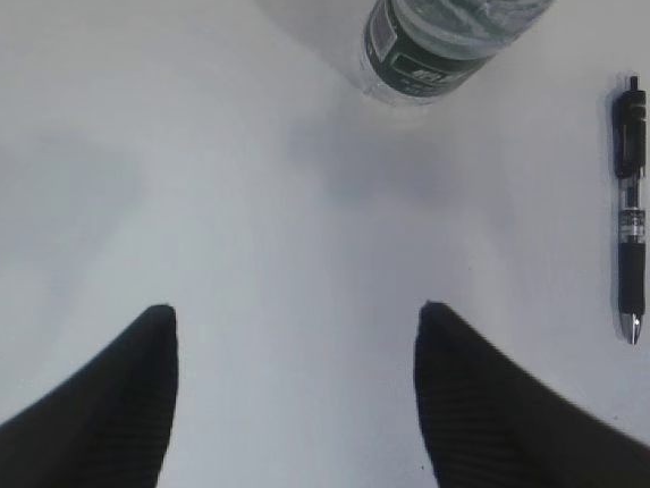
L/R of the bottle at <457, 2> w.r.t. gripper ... right
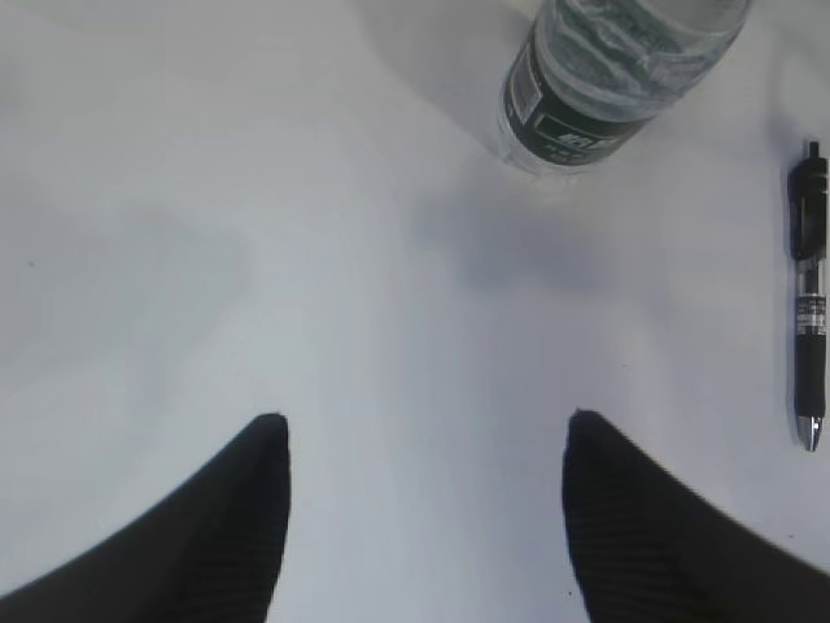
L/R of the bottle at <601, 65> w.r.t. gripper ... right
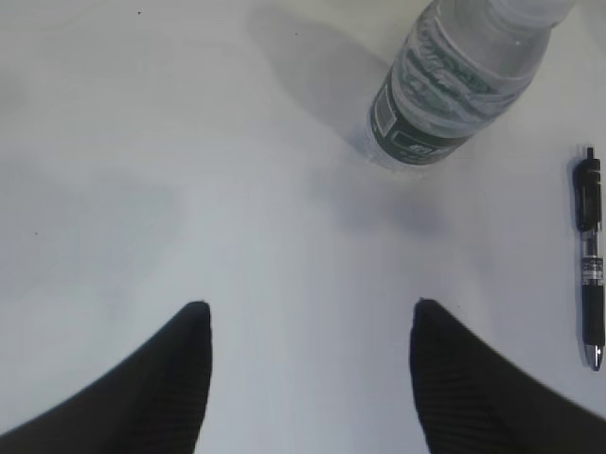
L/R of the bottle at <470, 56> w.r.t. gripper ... right
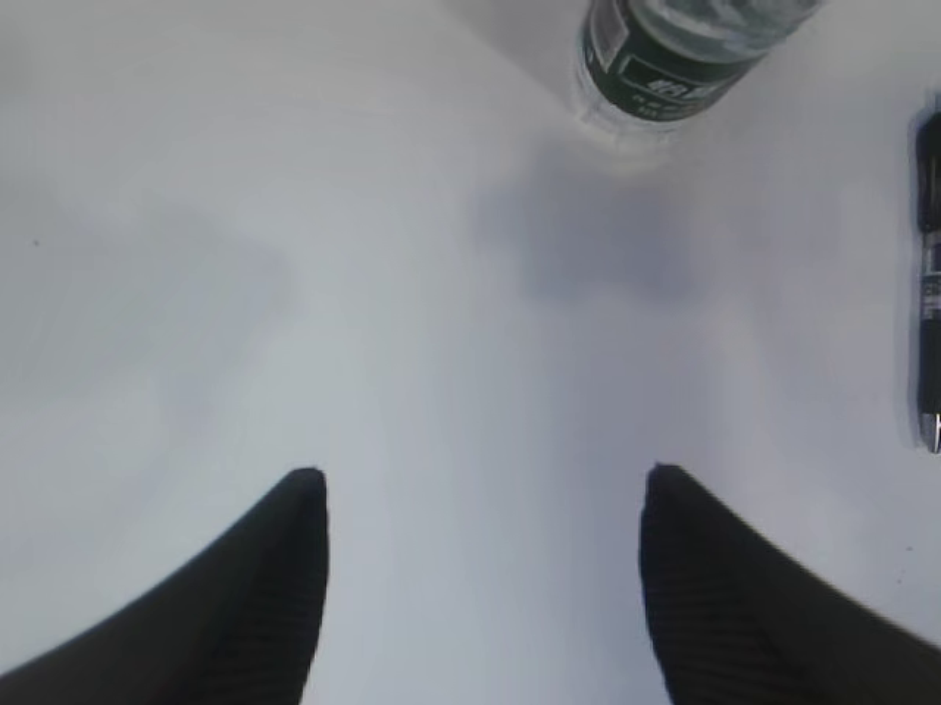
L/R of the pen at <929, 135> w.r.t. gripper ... right
